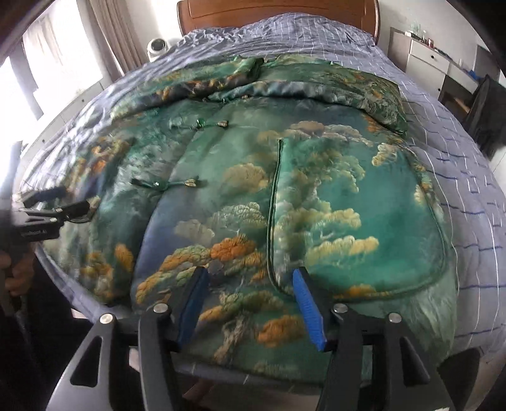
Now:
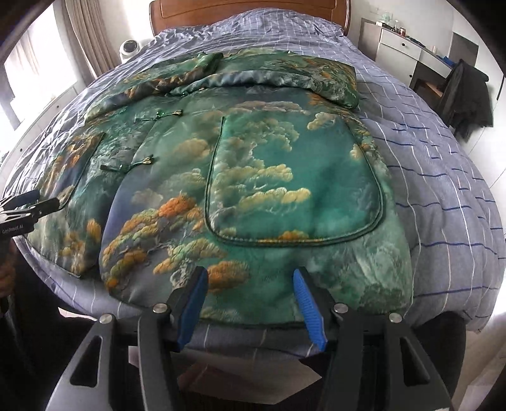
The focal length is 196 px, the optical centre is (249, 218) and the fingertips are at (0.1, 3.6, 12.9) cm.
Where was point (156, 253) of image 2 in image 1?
[206, 299]
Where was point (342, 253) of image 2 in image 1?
[408, 307]
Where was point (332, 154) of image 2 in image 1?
[398, 196]
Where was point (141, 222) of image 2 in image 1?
[188, 261]
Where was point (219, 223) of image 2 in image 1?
[285, 278]
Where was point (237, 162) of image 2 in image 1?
[301, 202]
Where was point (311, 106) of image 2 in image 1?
[370, 133]
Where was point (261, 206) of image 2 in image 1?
[328, 259]
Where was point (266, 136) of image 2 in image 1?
[330, 171]
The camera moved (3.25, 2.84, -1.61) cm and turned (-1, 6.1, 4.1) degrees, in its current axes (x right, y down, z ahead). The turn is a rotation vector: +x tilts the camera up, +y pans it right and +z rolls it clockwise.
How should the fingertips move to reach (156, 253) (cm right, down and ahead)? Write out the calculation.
In image 1: (206, 299)
Lens distortion: small
With the camera's turn undone = (206, 299) rotated by (1, -6.1, -4.1) degrees = (190, 301)
Parallax in y = 301 - 253 = 48 px
Pixels from centre = 301 - 218 = 83 px
Depth = (focal length * move down - pixels from centre * move ahead) / parallax = (196 * 2.84 - 83 * (-1.61)) / 48 = (556.64 - (-133.63)) / 48 = 690.27 / 48 = 14.4 cm
Right of the camera ≈ -7.5 cm
Down from the camera ≈ 2.8 cm
Offset = (right, down, depth) - fingertips = (-7.5, 2.8, 14.4) - (0.1, 3.6, 12.9) = (-7.6, -0.8, 1.5) cm
Between the fingers? no
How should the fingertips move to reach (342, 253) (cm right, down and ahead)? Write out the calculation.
In image 1: (408, 307)
Lens distortion: too large to triangulate
Depth ≈ 11.3 cm
Right of the camera ≈ 5.9 cm
Down from the camera ≈ 2.2 cm
Offset = (right, down, depth) - fingertips = (5.9, 2.2, 11.3) - (0.1, 3.6, 12.9) = (5.8, -1.4, -1.6) cm
Between the fingers? no
